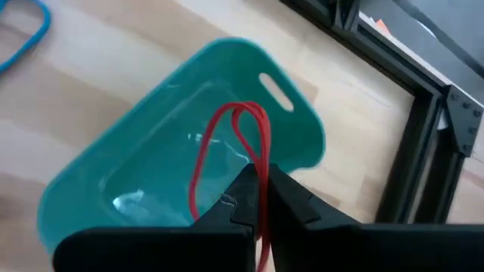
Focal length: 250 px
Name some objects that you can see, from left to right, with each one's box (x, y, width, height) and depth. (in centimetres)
1. blue loop: [0, 0, 51, 74], 16.5 cm
2. teal plastic tray: [38, 38, 286, 214], 18.3 cm
3. black metal frame: [281, 0, 201, 223], 26.4 cm

